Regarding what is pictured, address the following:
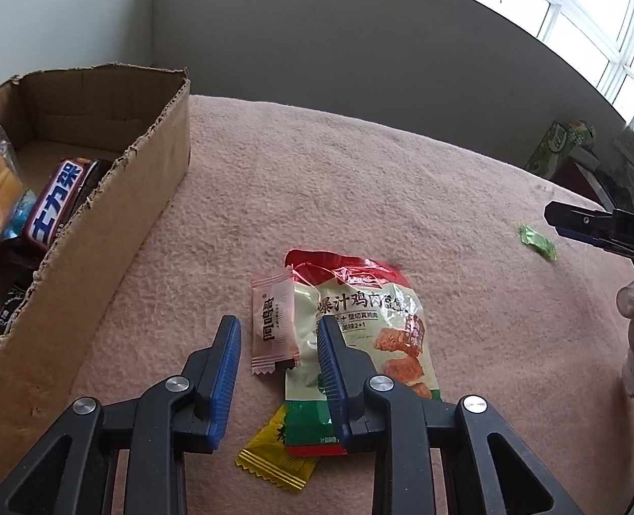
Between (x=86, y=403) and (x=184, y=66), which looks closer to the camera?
(x=86, y=403)

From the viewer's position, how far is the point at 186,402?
0.237 ft

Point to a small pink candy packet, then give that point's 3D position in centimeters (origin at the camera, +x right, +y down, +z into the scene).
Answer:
(273, 324), at (-1.8, 2.9, 13.4)

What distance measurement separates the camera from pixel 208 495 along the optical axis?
0.089 metres

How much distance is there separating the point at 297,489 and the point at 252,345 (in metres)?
0.066

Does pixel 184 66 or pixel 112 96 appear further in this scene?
pixel 184 66

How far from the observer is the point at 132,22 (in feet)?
1.283

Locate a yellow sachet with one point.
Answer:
(274, 459)

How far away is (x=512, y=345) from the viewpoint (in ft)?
0.553

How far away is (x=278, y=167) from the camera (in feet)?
0.675

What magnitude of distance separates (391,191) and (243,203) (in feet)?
0.351

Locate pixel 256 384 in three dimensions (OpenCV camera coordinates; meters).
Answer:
(-0.024, 0.053, 0.122)

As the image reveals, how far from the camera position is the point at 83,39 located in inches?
10.71

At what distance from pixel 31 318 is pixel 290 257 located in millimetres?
120

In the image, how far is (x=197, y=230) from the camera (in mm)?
160

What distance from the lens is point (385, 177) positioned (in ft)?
0.754

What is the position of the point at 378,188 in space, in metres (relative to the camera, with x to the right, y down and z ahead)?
(0.044, -0.048, 0.218)

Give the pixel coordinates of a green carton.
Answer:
[561, 144]

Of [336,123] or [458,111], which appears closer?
[336,123]

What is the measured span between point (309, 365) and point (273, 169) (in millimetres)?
131

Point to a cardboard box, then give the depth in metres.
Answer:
(100, 231), 0.092 metres
